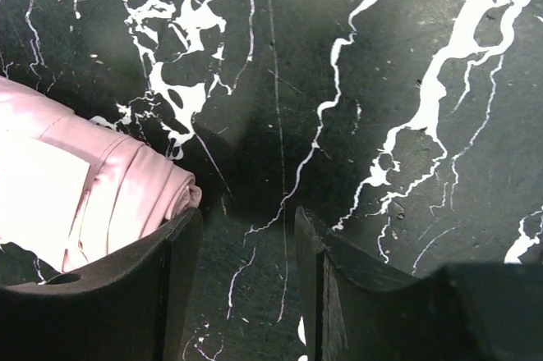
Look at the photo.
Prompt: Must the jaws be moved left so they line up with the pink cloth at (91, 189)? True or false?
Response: true

